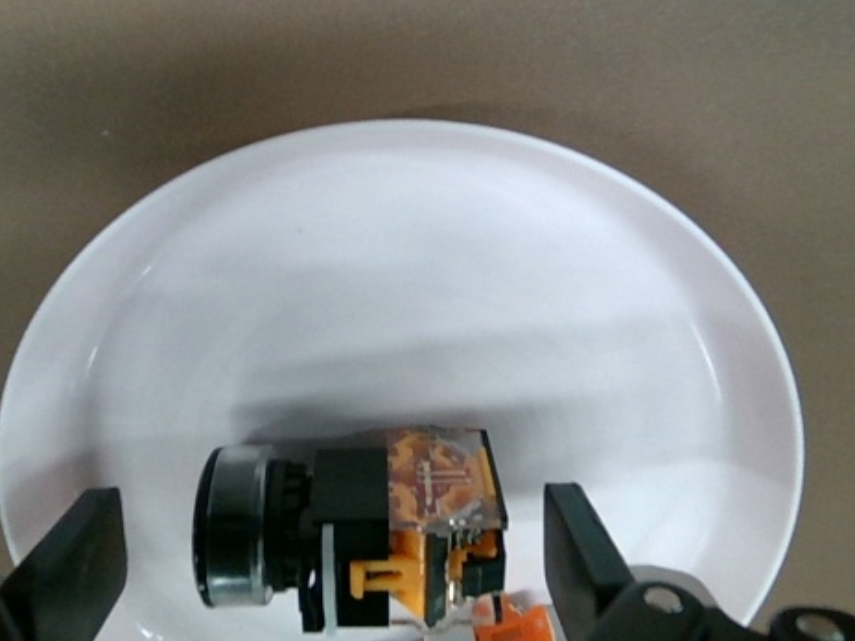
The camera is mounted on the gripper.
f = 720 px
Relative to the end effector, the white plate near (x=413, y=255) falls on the right.
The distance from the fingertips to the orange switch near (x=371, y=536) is 20 mm.
